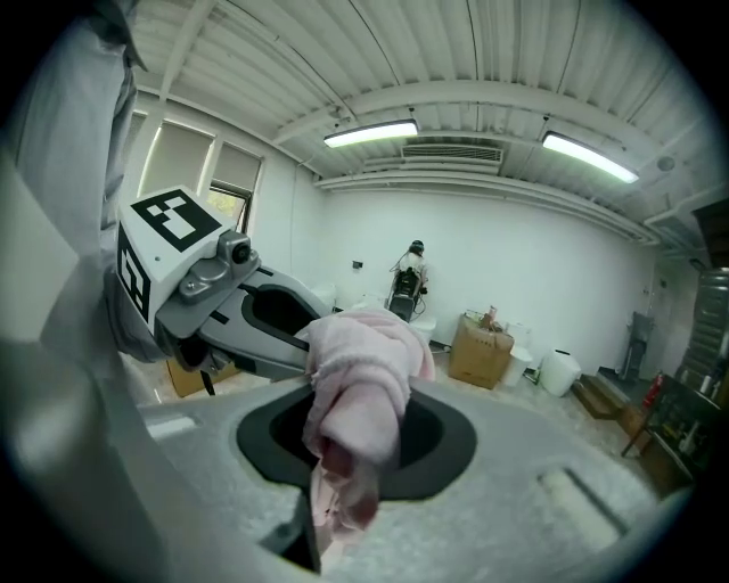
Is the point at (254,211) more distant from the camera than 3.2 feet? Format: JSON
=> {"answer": true}
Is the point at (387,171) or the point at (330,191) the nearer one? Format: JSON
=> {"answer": "point at (387,171)"}
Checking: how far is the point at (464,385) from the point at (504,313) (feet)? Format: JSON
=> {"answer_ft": 4}
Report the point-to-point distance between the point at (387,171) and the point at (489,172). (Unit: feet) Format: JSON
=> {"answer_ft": 5}
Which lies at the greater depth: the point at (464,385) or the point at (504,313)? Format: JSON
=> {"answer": "point at (504,313)"}
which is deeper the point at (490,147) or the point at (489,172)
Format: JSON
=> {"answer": "point at (489,172)"}
